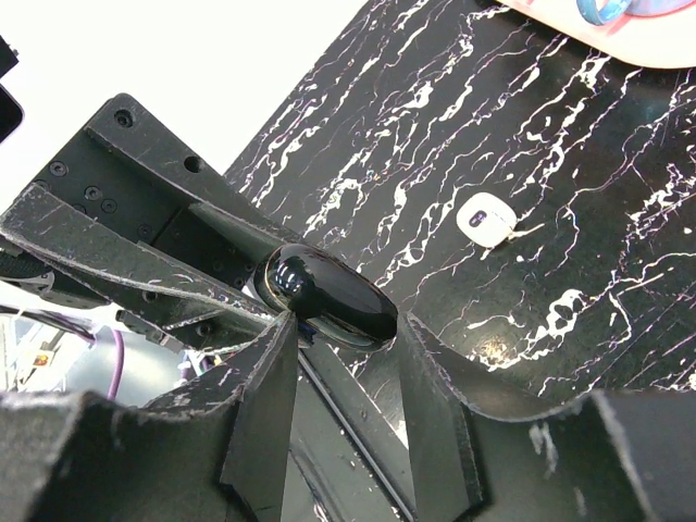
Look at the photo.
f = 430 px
Prompt: Along the line the hand is pointing, how far ahead of the fingertips does the teal mug lie?
Response: That'd be 315 mm.

Prompt: left or right of the jaws: the teal mug
Response: Right for the teal mug.

